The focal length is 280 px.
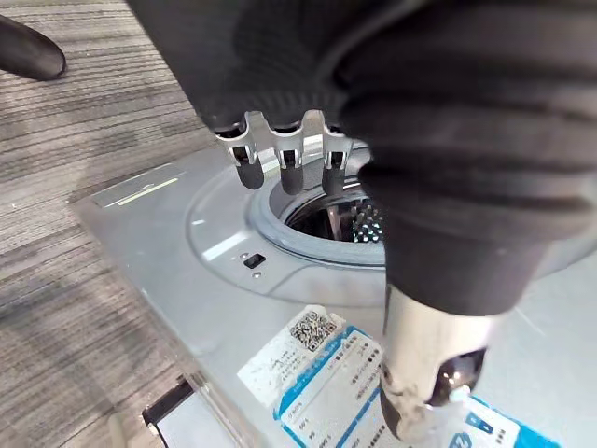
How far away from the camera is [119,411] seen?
61.8 centimetres

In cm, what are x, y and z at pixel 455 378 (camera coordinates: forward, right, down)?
(6.7, 3.5, 3.4)

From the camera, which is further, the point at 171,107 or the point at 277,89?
the point at 171,107

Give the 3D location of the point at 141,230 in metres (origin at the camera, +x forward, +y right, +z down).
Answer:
(0.328, -0.191, -0.003)

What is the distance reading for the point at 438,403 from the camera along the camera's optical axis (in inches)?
2.90

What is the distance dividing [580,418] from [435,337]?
0.11m

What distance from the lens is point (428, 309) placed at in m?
0.06

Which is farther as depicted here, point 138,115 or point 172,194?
point 138,115

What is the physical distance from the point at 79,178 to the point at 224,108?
0.54 m

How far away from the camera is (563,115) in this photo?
37 mm

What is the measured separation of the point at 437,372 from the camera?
0.07 m

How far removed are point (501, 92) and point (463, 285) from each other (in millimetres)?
33

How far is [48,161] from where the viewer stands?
0.44m

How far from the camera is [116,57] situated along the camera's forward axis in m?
0.47

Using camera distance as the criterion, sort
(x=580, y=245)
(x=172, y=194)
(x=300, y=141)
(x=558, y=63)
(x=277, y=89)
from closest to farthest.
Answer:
1. (x=558, y=63)
2. (x=277, y=89)
3. (x=300, y=141)
4. (x=580, y=245)
5. (x=172, y=194)

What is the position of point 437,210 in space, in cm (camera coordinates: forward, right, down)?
(4.8, 2.3, -0.4)

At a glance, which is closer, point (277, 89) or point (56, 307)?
point (277, 89)

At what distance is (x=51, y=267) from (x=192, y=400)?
0.43 metres

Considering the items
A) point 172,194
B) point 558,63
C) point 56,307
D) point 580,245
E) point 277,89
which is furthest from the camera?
point 56,307

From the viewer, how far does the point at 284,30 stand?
0.05m

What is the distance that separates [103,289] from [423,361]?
630 millimetres

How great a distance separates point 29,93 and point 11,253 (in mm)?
244

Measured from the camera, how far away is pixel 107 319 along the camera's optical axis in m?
0.56
